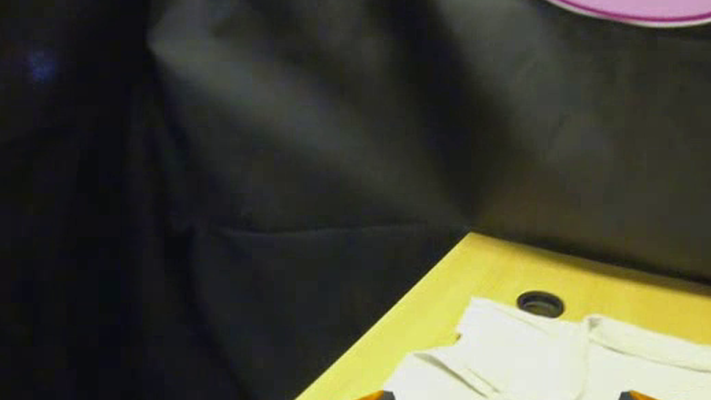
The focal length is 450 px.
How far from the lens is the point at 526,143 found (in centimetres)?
45.0

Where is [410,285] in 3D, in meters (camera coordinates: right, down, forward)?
(0.069, 0.128, 0.566)

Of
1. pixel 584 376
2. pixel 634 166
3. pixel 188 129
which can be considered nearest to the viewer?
pixel 584 376

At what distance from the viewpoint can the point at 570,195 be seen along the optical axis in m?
0.448

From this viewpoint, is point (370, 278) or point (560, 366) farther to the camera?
point (370, 278)

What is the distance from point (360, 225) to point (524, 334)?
25.7 cm

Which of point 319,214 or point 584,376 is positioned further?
point 319,214

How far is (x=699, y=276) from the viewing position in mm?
393

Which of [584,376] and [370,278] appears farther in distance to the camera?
[370,278]

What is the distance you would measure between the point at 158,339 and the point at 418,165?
0.436 m

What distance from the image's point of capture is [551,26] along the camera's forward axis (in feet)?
1.238

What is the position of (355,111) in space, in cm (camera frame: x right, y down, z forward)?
(-0.4, -11.6, 51.0)

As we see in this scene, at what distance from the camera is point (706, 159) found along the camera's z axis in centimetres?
33.6

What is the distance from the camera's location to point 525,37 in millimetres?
398

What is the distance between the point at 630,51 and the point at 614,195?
0.183 metres

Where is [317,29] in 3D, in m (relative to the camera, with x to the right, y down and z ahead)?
(-0.059, -0.223, 0.485)

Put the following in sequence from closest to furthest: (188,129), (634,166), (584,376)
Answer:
1. (584,376)
2. (634,166)
3. (188,129)

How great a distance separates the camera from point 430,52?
0.457 meters

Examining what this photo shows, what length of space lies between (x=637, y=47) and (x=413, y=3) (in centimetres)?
24.5

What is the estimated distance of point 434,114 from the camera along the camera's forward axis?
1.608 feet

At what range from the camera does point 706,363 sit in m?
0.275

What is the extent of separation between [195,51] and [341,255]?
1.151 feet

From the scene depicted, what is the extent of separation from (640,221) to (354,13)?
428 mm
